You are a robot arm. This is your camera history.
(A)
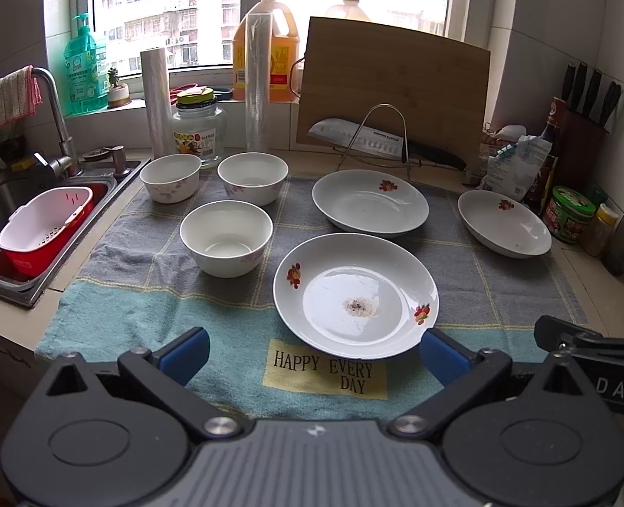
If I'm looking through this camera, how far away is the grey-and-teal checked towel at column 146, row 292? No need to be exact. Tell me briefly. Somewhere near 36 centimeters.
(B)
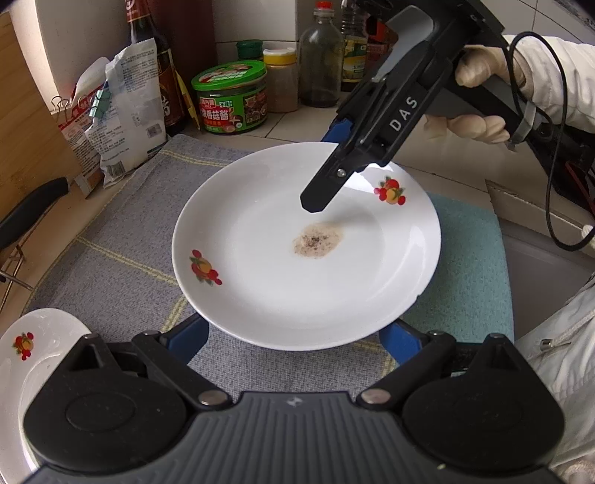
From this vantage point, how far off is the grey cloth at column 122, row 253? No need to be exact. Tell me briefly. The camera is 23 centimeters from the grey cloth at column 122, row 253.
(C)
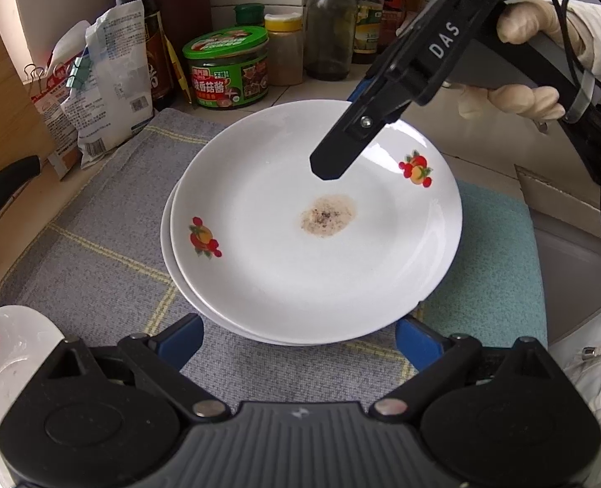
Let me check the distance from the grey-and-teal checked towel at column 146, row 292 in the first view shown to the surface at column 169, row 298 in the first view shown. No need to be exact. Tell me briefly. That's roughly 4 centimeters.
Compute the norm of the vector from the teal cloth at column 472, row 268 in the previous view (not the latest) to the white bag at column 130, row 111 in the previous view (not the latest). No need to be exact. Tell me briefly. ~40 centimeters
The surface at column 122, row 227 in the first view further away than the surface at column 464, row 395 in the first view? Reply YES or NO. YES
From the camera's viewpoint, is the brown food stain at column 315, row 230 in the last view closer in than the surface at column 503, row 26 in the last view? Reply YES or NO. NO
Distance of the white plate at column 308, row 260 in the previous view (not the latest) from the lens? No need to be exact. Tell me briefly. Roughly 18 centimeters.
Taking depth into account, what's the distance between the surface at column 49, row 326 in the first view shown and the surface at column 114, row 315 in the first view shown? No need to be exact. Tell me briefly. It's about 10 centimeters.
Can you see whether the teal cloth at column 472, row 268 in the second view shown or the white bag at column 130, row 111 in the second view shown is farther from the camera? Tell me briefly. The white bag is more distant.
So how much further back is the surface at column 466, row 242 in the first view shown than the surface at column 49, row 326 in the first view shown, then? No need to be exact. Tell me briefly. Roughly 17 centimeters farther from the camera.
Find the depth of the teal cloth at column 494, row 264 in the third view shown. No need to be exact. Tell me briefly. 21 centimeters from the camera.
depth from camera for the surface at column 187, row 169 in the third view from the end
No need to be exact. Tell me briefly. It's 53 centimeters away.
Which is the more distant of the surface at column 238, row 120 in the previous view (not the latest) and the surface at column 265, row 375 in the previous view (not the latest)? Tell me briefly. That would be the surface at column 238, row 120 in the previous view (not the latest).
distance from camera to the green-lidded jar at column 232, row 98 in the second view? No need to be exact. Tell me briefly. The green-lidded jar at column 232, row 98 in the second view sits about 30 centimeters away.
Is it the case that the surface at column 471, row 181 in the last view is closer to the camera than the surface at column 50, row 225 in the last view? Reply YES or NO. NO
